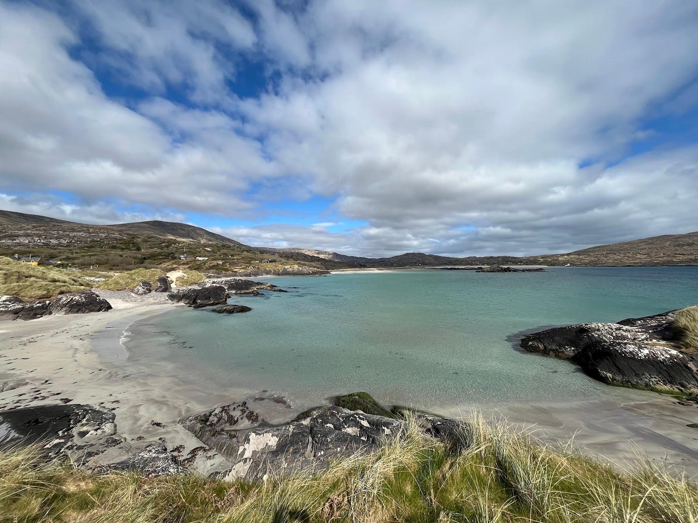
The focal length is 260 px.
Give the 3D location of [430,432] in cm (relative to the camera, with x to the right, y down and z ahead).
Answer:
(169, 354, 543)

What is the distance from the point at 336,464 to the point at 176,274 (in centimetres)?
5813

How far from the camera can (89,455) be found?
512 centimetres

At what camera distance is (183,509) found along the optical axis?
120 inches

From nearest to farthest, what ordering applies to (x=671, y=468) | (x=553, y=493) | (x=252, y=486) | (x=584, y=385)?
(x=553, y=493)
(x=252, y=486)
(x=671, y=468)
(x=584, y=385)

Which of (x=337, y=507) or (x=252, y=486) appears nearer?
(x=337, y=507)

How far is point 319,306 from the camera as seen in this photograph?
2962 cm

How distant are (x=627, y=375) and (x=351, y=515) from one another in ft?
38.5

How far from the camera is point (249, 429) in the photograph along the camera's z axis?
20.2ft

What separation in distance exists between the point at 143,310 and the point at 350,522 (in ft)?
90.0

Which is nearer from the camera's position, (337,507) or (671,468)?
(337,507)

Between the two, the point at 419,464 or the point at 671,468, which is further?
the point at 671,468

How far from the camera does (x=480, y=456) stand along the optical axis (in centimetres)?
382

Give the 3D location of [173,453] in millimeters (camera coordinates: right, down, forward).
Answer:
(-3602, 3952, 5402)

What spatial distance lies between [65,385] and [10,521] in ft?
27.2

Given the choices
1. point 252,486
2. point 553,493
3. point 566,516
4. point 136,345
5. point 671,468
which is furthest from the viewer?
point 136,345

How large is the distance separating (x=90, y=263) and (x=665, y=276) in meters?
148

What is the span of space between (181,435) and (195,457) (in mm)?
1119

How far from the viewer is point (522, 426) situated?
22.0 feet

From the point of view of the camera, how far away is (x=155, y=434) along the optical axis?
606 cm

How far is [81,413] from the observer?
660 centimetres

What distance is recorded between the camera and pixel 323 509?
297cm

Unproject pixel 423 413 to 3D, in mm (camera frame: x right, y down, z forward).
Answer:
(2134, 4361, 7535)
